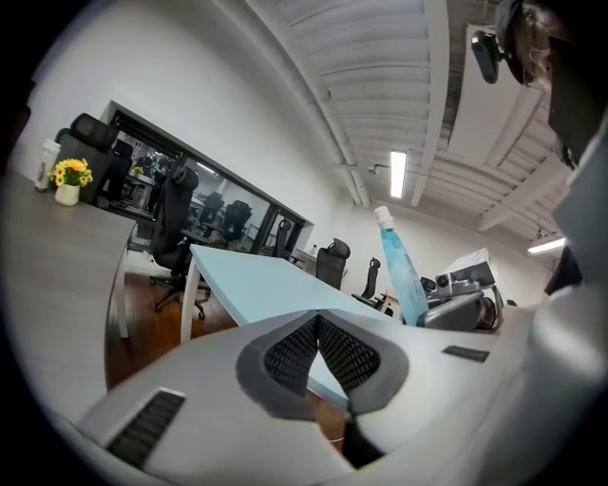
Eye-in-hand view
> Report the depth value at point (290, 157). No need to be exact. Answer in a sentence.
It's 2.1 m away.
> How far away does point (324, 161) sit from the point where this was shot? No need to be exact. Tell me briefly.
2.8 m or so.
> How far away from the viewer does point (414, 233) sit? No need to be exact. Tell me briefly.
Estimated at 2.7 m.
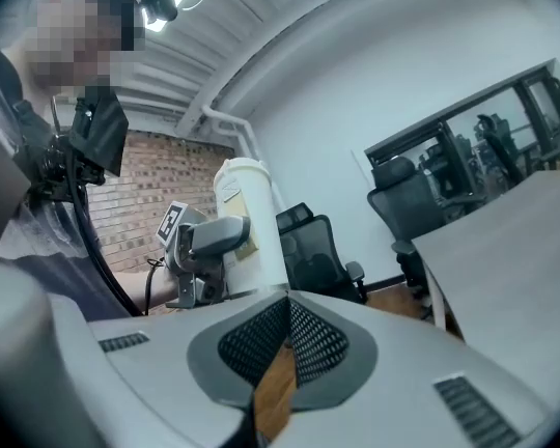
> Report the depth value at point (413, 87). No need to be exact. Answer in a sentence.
It's 0.8 m away.
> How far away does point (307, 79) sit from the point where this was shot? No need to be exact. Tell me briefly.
1.2 m or so.
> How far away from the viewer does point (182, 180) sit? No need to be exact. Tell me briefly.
Estimated at 1.2 m.
